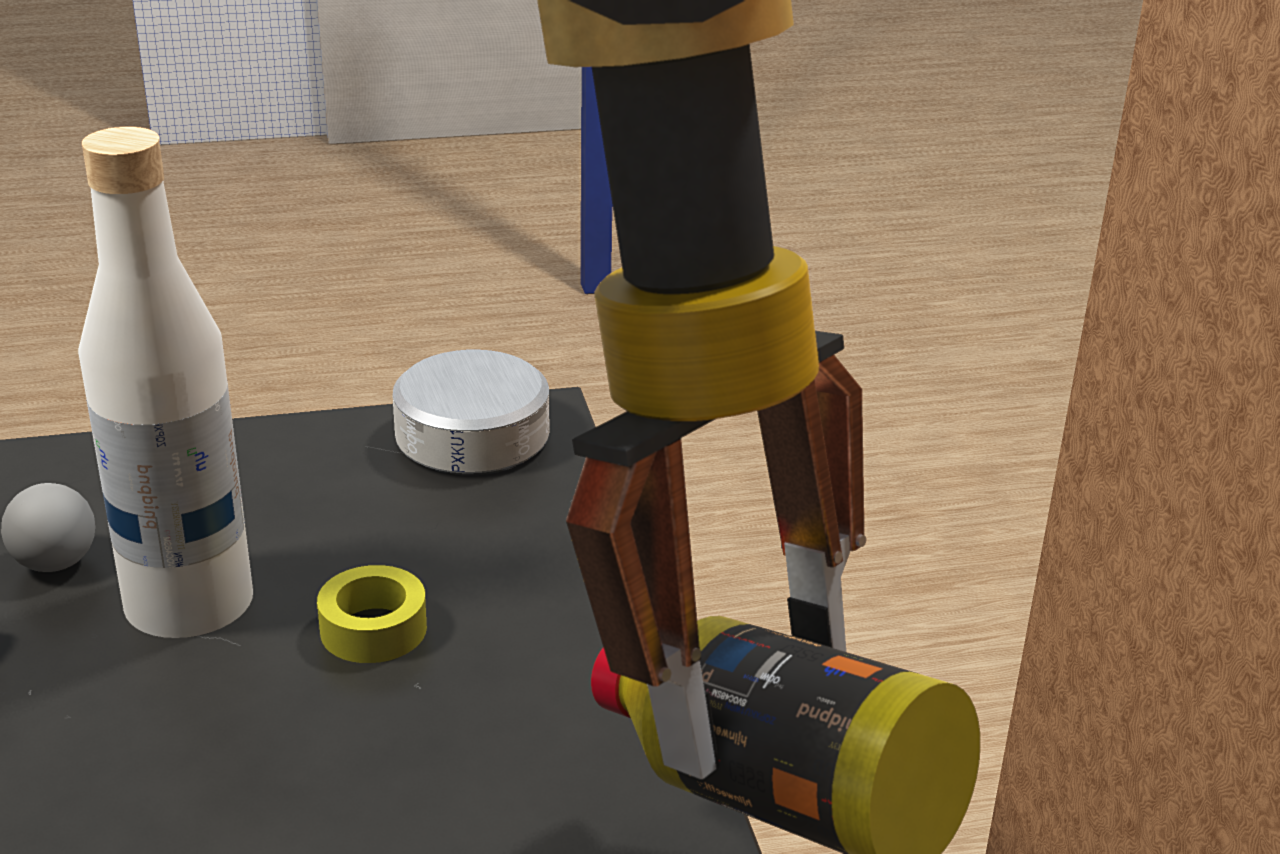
- the ball @ (48, 527) depth value: 771 mm
- the spot at (959, 840) to the bottle @ (821, 740) dist: 1254 mm
- farther object (the can @ (471, 412) | the spot at (653, 640)): the can @ (471, 412)
- measured depth of the bottle @ (821, 740): 539 mm
- depth order the spot at (396, 282) vs the spot at (959, 840) - farther: the spot at (396, 282)
- front-most of the spot at (770, 131), the spot at (291, 755): the spot at (291, 755)
